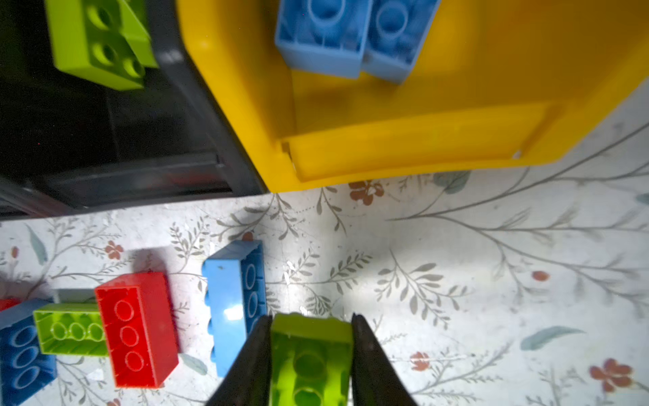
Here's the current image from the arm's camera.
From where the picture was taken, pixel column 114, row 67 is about 4.8 in away.
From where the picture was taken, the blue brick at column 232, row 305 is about 4.6 in away.
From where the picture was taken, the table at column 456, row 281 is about 5.1 in away.
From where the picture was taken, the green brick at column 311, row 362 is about 3.0 in away.
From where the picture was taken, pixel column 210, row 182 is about 4.2 in away.
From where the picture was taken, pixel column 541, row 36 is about 3.2 in away.
